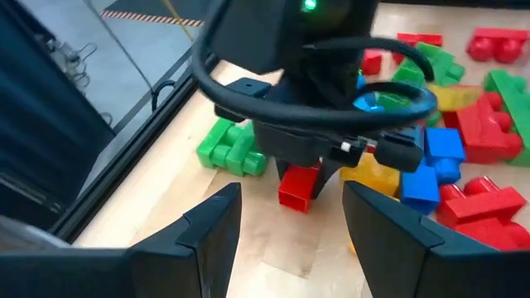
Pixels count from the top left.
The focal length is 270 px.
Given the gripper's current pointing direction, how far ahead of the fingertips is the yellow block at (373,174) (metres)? 0.147 m in the pointing direction.
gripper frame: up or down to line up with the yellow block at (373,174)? Move down.
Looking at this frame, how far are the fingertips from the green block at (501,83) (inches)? I estimate 14.2 in.
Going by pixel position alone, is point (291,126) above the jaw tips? Yes.
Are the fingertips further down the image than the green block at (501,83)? Yes.
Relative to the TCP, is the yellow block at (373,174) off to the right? Yes.
